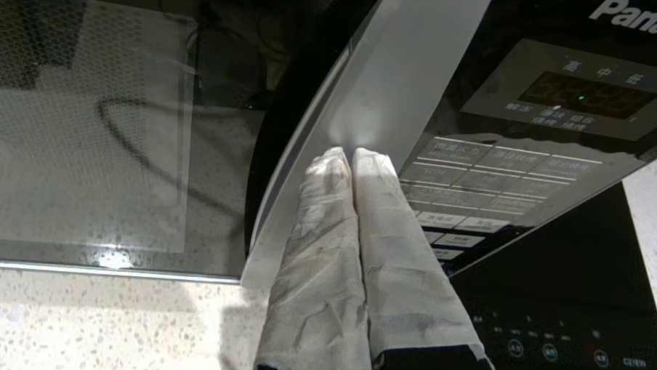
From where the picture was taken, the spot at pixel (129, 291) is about 0.31 m away.
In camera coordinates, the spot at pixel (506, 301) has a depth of 0.36 m.
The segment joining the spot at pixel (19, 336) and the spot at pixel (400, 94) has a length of 0.29 m.
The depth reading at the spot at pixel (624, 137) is 0.14 m.
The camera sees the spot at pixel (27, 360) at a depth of 0.27 m.
